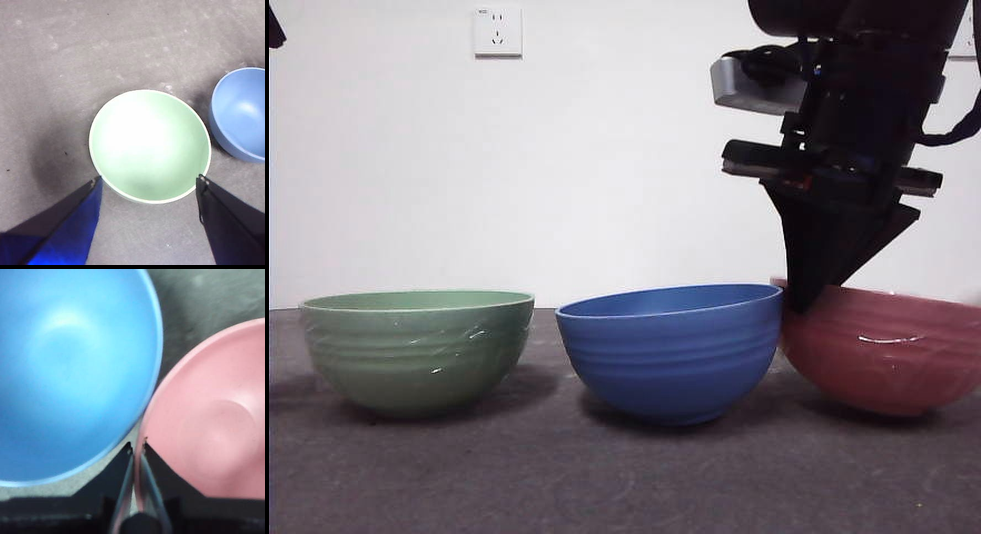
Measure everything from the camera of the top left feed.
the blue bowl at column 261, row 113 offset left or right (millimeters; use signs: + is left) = -190
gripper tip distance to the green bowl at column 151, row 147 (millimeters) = 244
